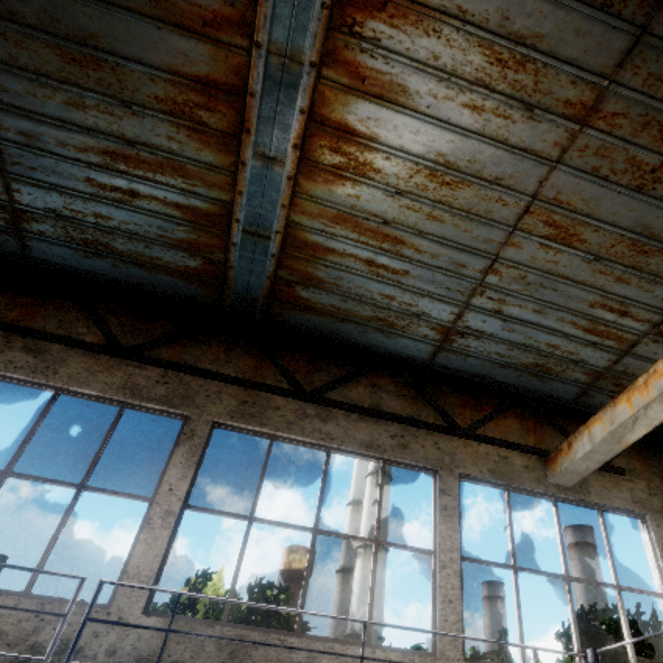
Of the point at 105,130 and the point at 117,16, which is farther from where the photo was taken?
the point at 105,130

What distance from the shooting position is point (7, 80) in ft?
21.7

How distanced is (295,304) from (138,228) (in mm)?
2757

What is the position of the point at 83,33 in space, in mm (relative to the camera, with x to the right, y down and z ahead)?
(-2828, -3467, 5988)

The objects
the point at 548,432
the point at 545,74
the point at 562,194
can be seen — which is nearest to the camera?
the point at 545,74

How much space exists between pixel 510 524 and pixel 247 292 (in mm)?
5919

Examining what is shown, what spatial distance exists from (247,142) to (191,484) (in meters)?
4.81

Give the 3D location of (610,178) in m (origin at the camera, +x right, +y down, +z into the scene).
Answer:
(3.69, -2.02, 6.04)

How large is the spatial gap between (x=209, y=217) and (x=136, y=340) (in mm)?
2463

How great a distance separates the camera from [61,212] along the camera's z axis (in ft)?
26.8

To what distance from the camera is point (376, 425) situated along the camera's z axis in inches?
341

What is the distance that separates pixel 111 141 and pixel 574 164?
20.3 ft

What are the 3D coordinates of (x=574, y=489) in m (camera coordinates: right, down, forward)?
(4.40, 2.82, 8.68)

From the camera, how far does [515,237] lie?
23.1 feet

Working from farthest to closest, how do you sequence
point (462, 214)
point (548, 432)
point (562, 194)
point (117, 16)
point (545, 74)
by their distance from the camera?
point (548, 432)
point (462, 214)
point (562, 194)
point (117, 16)
point (545, 74)

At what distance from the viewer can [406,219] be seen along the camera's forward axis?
7160 mm

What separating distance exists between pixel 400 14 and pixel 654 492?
9.29 m

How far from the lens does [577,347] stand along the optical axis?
27.9 feet

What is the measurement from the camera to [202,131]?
22.0ft

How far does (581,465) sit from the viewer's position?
808 centimetres

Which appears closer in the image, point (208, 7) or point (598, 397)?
point (208, 7)

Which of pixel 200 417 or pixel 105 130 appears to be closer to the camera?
pixel 105 130

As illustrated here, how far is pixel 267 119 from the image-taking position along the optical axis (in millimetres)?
6422
